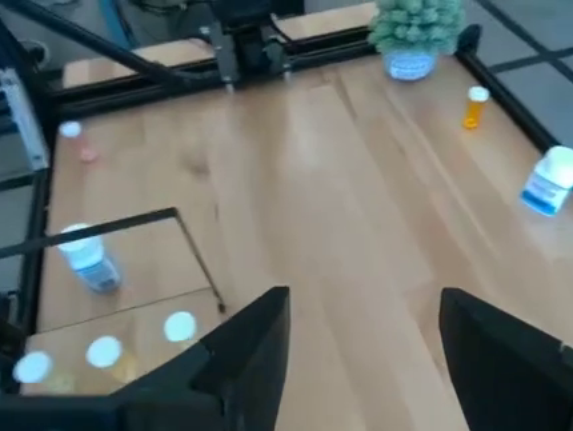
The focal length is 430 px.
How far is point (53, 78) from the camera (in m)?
0.818
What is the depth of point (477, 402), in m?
0.087
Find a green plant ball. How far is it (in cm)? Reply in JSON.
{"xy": [420, 27], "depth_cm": 66.2}
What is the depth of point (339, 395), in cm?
44.2
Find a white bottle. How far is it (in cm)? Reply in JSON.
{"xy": [553, 179], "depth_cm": 53.1}
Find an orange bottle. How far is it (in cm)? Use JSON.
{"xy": [475, 108], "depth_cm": 64.7}
